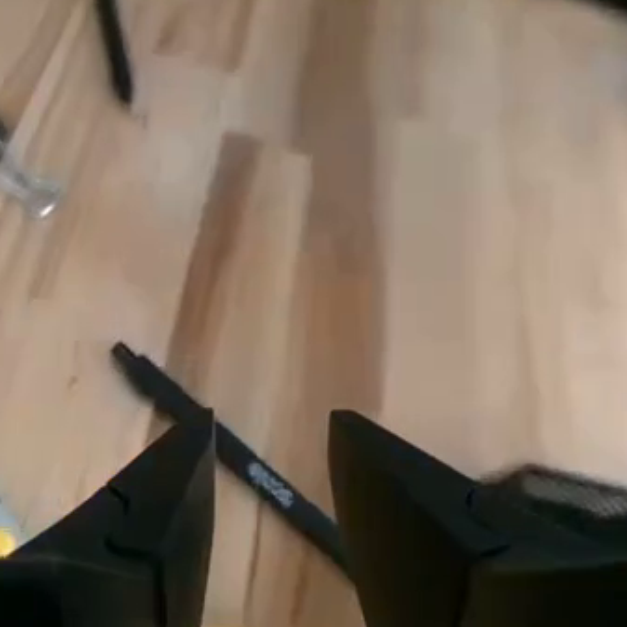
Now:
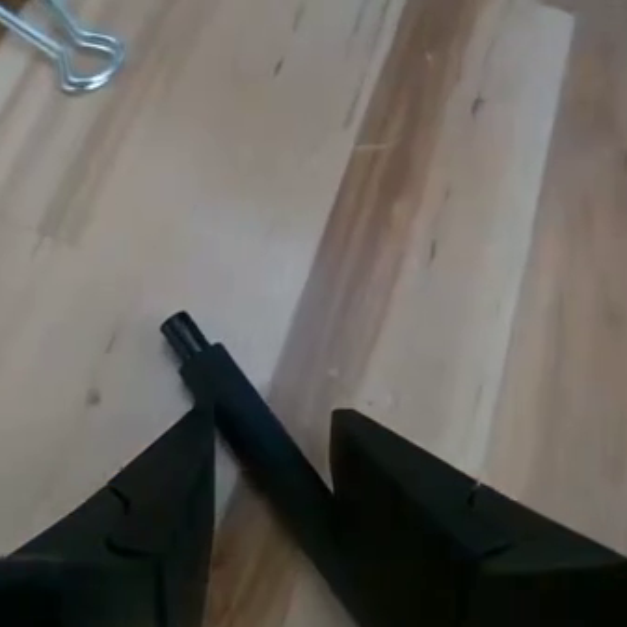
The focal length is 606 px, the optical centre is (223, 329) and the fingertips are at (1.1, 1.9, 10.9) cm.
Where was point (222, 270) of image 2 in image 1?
[132, 312]
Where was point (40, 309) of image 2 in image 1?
[35, 340]
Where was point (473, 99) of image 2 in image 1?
[258, 204]
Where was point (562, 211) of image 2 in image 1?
[311, 260]
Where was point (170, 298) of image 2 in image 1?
[105, 329]
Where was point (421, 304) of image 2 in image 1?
[238, 316]
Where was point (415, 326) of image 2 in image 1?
[236, 329]
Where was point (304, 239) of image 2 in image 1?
[174, 288]
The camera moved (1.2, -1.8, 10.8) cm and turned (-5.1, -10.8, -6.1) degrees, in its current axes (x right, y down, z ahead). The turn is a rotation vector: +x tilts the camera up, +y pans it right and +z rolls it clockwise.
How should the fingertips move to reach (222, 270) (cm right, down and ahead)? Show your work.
In image 1: (132, 312)
Lens distortion: small, but the point shifts too little to triangulate reliably
Estimated depth ≈ 12.6 cm
Right of the camera = (x − centre x) × depth ÷ focal length = (222 − 223) × 12.6 ÷ 606 = 0.0 cm
Down from the camera = (y − centre y) × depth ÷ focal length = (270 − 329) × 12.6 ÷ 606 = -1.2 cm
Offset = (right, down, depth) − fingertips = (0.0, -1.2, 12.6) − (1.1, 1.9, 10.9) = (-1.1, -3.1, 1.7) cm
Is that point where the fingertips would close? no
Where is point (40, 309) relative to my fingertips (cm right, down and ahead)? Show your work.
In image 1: (35, 340)
Lens distortion: small
With the camera's turn undone = (35, 340) rotated by (5.1, 10.8, 6.1) degrees = (157, 273)
Parallax in x = 157 − 40 = 117 px
Pixels from centre = 157 − 223 = -66 px
Depth = (focal length × move right − pixels from centre × move ahead) ÷ parallax = (606 × 1.2 − (-66) × 10.8) ÷ 117 = (727.2 − (-712.8)) ÷ 117 = 1440 ÷ 117 = 12.3 cm
Right of the camera = (x − centre x) × depth ÷ focal length = (40 − 223) × 12.3 ÷ 606 = -3.7 cm
Down from the camera = (y − centre y) × depth ÷ focal length = (309 − 329) × 12.3 ÷ 606 = -0.4 cm
Offset = (right, down, depth) − fingertips = (-3.7, -0.4, 12.3) − (1.1, 1.9, 10.9) = (-4.8, -2.3, 1.4) cm
Is that point where the fingertips would close? no
